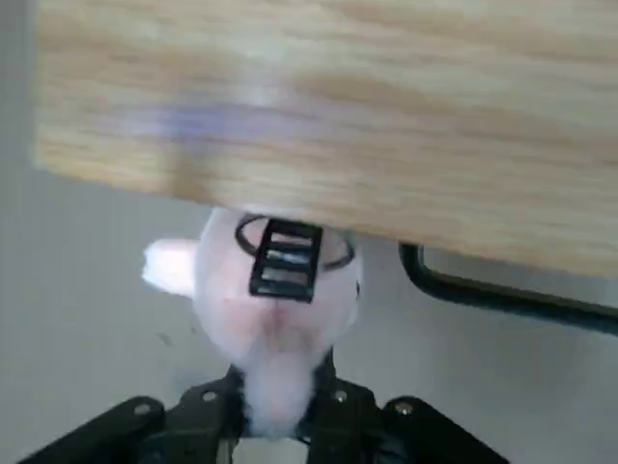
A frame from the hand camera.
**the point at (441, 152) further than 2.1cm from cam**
yes

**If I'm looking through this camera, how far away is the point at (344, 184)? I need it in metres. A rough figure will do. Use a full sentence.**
The z-distance from the camera to the point at (344, 184) is 0.05m.

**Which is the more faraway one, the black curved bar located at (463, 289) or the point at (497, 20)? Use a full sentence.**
Ranking the black curved bar located at (463, 289) and the point at (497, 20) by depth, the farther comes out as the black curved bar located at (463, 289).

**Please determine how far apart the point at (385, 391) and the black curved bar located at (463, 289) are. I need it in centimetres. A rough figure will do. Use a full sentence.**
Measured in 3D, the distance from the point at (385, 391) to the black curved bar located at (463, 289) is 33cm.

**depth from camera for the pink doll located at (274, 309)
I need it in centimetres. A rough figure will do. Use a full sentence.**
The pink doll located at (274, 309) has a depth from the camera of 13cm.

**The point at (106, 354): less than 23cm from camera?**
no

